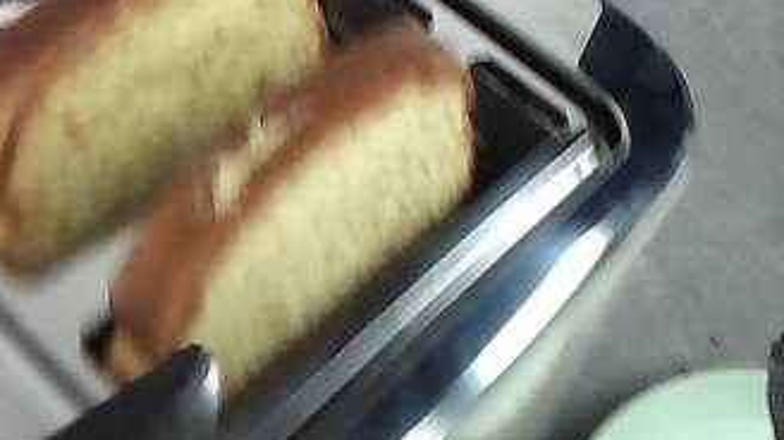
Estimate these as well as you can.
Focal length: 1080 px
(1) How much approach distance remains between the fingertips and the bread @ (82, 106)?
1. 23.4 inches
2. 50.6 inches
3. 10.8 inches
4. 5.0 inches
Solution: 4.
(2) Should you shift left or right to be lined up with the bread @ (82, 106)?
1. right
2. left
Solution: 2.
